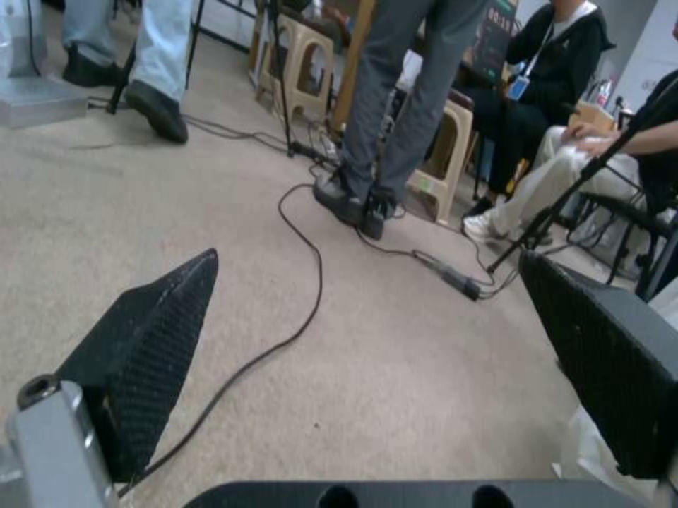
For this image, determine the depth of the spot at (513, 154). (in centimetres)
140.1 cm.
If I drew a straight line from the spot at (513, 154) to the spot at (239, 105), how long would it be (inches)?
45.1 in.
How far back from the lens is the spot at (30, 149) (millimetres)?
660 mm.
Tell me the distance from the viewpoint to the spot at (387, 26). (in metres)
0.868 m.
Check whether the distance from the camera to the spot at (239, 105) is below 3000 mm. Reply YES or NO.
YES.
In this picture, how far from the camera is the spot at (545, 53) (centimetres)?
137.8 cm.
